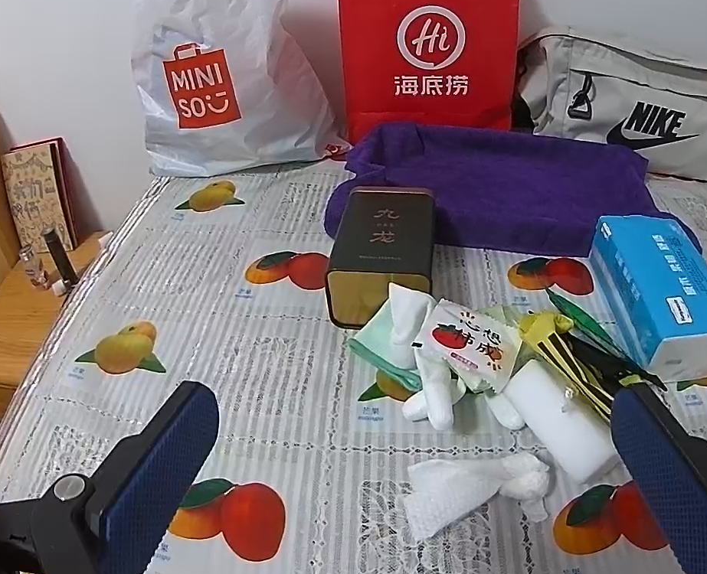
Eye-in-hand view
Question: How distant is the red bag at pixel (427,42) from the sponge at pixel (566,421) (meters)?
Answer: 0.48 m

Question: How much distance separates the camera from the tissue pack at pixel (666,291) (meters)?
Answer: 0.30 m

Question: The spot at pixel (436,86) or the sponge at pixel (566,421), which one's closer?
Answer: the sponge at pixel (566,421)

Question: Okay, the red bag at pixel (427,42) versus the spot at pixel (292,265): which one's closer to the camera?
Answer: the spot at pixel (292,265)

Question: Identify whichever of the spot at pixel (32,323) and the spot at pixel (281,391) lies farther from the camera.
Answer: the spot at pixel (32,323)

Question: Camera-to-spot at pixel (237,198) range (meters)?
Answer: 0.55 m

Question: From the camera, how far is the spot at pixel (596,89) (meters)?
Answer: 0.52 m

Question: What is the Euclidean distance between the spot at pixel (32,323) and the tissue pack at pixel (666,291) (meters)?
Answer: 0.86 m

